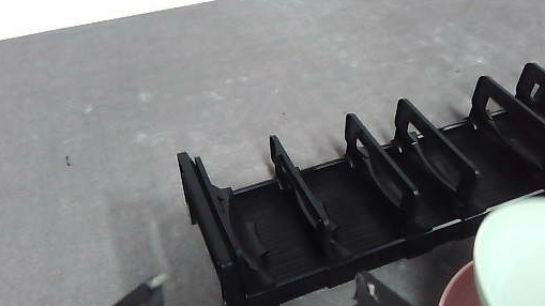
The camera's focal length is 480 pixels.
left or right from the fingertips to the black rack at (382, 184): right
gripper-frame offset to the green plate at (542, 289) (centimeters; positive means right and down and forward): (17.1, 10.0, 14.9)
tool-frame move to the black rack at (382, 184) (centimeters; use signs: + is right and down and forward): (10.5, 8.7, 28.9)
